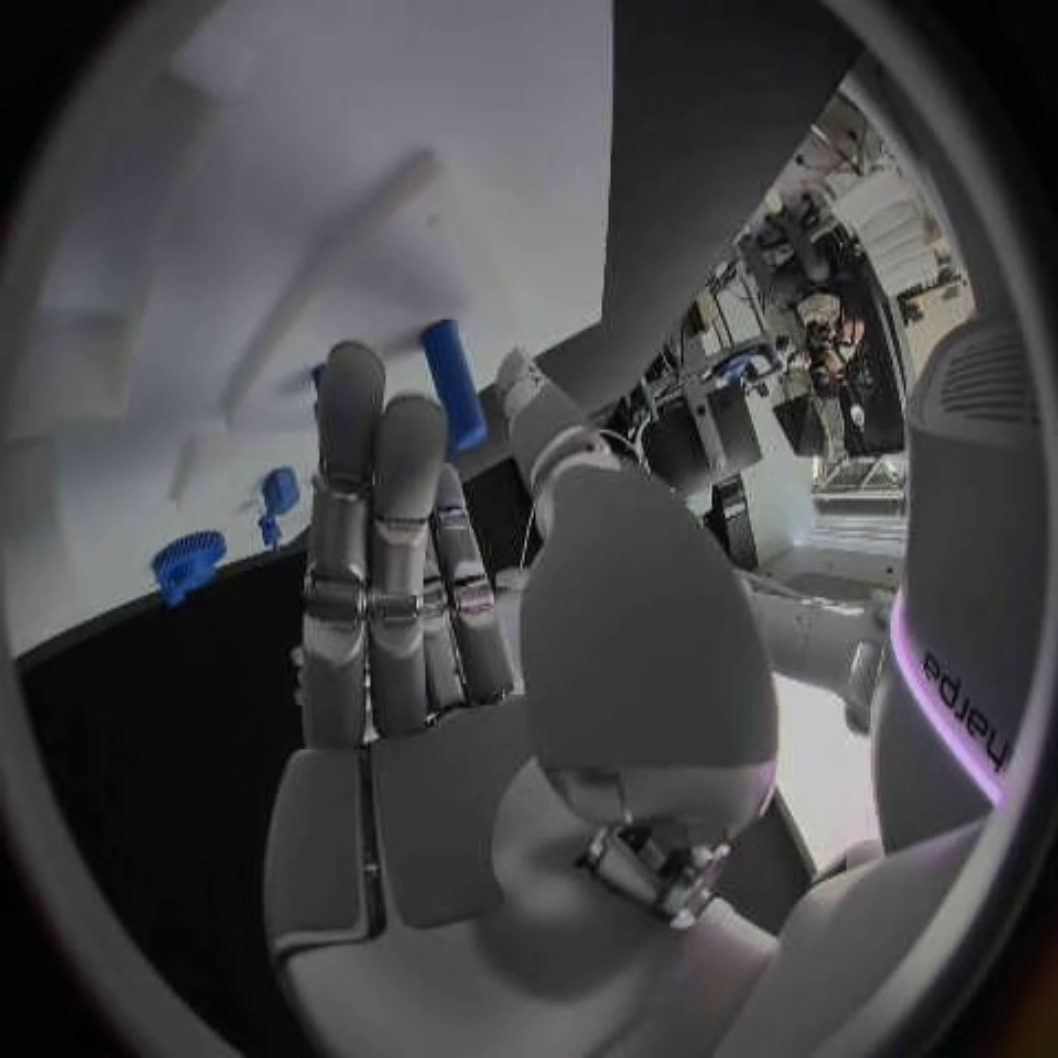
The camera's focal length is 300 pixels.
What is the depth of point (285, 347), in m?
0.08
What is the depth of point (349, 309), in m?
0.08
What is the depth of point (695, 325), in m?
1.04
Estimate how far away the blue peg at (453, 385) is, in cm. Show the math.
Physical span ≈ 1.6 cm
Edges: (435, 391), (473, 380)
Span in the image = √((473 - 435)² + (391 - 380)²) = 40 px
Distance = focal length · physical span / span in the image = 300 · 1.6 / 40 = 12.0 cm
